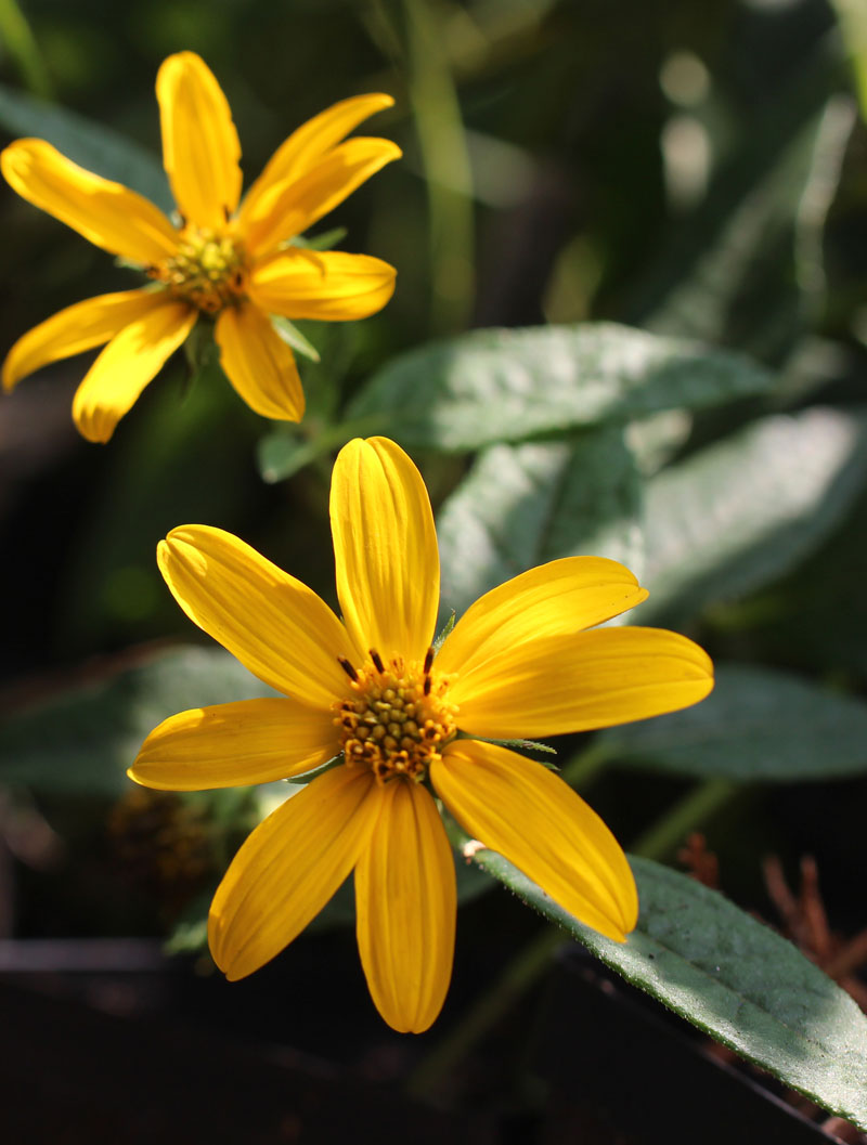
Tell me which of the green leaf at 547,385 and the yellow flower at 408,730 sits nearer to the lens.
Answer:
the yellow flower
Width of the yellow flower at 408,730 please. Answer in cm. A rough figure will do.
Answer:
roughly 6 centimeters
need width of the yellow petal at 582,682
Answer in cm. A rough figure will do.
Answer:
roughly 1 centimeter
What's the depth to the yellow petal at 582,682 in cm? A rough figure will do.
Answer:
roughly 16 centimeters
